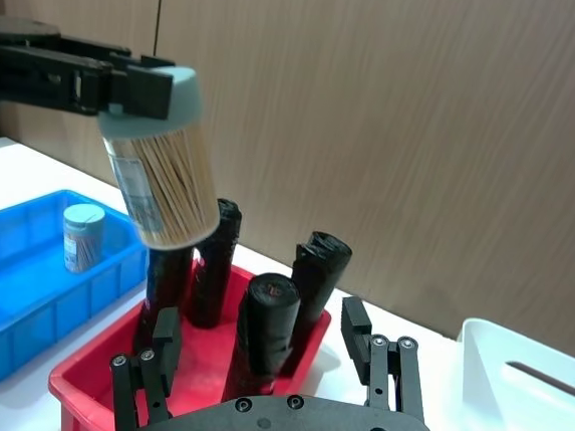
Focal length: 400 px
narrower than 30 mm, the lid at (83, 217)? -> no
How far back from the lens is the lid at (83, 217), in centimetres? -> 49.0
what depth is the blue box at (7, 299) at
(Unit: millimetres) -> 451
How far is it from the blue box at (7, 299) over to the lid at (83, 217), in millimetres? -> 124
